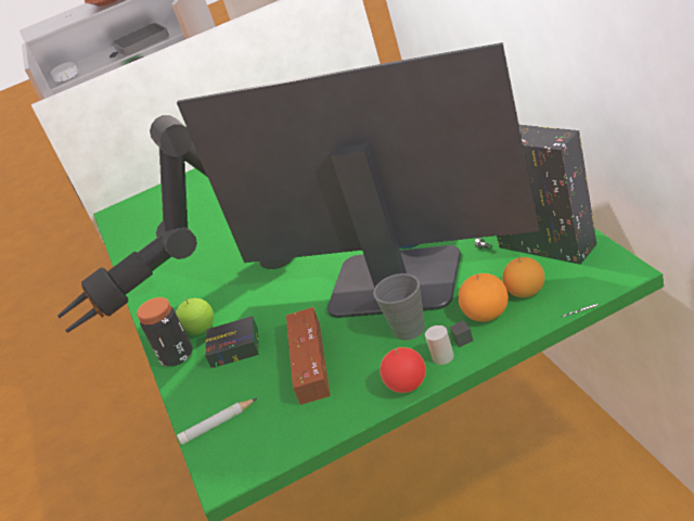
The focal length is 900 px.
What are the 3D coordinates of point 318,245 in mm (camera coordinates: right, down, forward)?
(-49, -25, 1555)

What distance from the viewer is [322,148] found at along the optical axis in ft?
4.701

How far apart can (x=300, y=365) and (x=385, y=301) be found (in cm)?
17.1

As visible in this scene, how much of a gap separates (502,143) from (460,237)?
0.619 feet

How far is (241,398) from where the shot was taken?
4.718ft

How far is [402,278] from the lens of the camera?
144.2cm

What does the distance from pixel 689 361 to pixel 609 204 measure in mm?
313

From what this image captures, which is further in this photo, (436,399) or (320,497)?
(320,497)

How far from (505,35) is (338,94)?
488mm

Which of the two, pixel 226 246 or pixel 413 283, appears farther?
pixel 226 246

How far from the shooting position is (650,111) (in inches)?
54.13

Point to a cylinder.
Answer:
(439, 344)

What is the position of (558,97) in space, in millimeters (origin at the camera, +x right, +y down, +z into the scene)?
(379, -292, 1619)

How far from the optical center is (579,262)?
57.83 inches

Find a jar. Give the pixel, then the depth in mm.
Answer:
[164,331], 1511 mm

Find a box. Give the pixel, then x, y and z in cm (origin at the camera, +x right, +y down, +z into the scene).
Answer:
(307,356), at (-6.2, 15.0, 141.6)

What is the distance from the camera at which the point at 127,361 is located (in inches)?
109.26

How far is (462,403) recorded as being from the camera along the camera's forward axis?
2.232 metres

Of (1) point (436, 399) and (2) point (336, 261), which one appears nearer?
(1) point (436, 399)

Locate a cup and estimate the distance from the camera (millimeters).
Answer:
(402,312), 1398 millimeters

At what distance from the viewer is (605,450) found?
1.991 m
